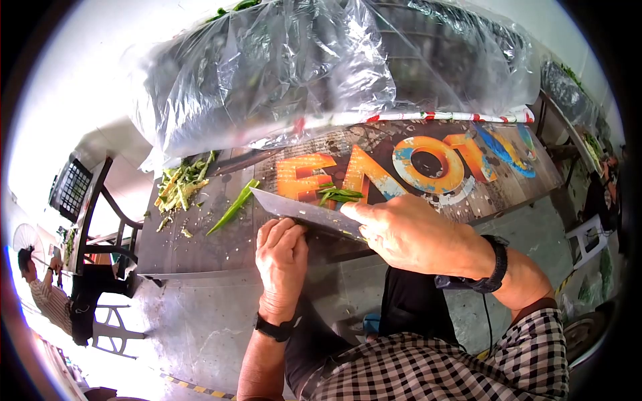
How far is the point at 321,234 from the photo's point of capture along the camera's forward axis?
12.27 inches

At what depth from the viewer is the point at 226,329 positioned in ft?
2.96

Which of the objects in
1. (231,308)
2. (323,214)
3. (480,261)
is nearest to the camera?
(480,261)

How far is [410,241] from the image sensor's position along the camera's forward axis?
167mm

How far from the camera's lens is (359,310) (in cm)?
88.5

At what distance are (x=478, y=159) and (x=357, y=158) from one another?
275 mm

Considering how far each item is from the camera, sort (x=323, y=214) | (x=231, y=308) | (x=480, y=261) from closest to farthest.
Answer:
1. (x=480, y=261)
2. (x=323, y=214)
3. (x=231, y=308)

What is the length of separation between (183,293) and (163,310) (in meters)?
0.26

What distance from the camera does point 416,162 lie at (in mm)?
354

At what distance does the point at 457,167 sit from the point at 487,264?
264mm

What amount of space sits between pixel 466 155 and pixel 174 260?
64.1 centimetres

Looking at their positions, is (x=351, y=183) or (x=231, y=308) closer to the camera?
(x=351, y=183)

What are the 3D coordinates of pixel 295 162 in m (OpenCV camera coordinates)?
(-0.048, -0.086, 0.389)

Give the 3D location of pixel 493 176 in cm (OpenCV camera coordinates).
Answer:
(36.7, -6.3, 31.6)

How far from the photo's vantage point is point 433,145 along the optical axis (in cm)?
36.7

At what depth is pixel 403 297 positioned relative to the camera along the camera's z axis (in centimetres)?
45.2

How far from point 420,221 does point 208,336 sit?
1268 mm

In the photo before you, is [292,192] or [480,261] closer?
[480,261]

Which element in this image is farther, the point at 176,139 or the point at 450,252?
the point at 176,139

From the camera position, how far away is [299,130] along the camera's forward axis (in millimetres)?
373

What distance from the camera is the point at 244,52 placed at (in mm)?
223

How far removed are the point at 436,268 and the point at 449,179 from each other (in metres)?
0.24

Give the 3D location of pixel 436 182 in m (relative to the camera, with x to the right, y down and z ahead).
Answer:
(0.212, -0.044, 0.329)
